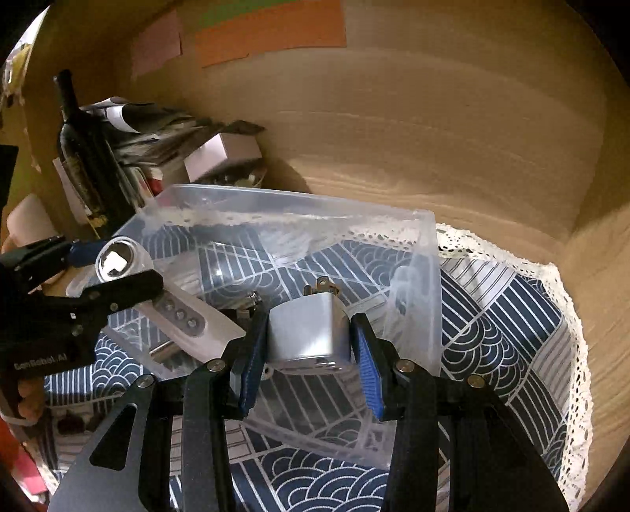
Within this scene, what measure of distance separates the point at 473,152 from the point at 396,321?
190mm

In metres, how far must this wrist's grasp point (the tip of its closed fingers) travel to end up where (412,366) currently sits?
0.066

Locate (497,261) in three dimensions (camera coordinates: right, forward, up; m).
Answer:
(0.191, 0.191, 0.000)

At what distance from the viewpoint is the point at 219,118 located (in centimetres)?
28.1

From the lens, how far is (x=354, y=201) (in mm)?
175

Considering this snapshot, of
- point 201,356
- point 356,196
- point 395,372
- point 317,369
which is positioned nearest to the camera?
point 395,372

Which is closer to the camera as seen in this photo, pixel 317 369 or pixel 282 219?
pixel 317 369

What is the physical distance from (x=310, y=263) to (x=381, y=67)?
212 mm

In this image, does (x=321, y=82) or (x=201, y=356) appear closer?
(x=201, y=356)

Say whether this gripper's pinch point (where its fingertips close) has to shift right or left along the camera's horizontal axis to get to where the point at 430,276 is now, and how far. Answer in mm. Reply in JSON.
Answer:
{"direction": "right", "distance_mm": 65}

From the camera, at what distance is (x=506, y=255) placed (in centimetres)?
20.4

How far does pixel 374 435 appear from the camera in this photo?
0.123m

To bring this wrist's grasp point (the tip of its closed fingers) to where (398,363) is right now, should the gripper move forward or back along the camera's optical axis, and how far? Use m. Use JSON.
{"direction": "back", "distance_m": 0.053}

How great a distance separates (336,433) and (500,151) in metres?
0.291

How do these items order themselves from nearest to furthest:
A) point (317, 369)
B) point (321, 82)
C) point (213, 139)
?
point (317, 369), point (321, 82), point (213, 139)

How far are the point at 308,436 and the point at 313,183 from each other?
27.6cm

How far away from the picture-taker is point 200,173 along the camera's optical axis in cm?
25.9

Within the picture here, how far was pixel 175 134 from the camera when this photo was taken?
22.9 cm

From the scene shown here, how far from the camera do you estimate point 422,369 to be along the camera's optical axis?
7.1 cm

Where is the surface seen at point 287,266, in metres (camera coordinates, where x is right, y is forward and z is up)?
(-0.020, 0.232, -0.005)

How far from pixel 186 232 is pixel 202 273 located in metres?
0.071

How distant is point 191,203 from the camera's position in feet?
0.803

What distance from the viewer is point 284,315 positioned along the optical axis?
4.18 inches

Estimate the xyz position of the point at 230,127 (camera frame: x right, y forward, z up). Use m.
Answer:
(-0.089, 0.238, 0.153)

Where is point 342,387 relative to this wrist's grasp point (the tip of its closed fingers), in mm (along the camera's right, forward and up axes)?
(22, 19, -49)

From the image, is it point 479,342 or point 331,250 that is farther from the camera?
point 331,250

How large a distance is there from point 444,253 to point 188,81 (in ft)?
1.312
